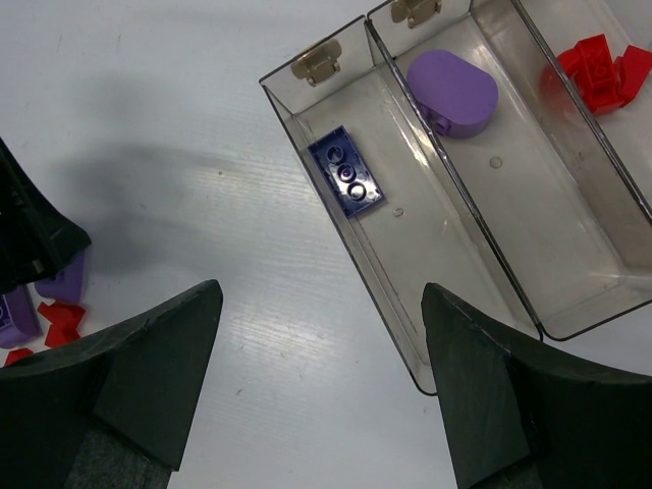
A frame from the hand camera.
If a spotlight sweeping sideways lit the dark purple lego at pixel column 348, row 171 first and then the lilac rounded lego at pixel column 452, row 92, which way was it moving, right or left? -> Right
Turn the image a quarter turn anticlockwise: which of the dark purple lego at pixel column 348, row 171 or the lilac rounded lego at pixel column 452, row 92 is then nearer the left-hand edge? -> The lilac rounded lego
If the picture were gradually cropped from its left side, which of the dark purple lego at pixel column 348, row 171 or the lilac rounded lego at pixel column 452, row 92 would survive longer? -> The lilac rounded lego
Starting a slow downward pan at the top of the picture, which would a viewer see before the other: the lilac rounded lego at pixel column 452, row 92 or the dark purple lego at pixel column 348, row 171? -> The lilac rounded lego
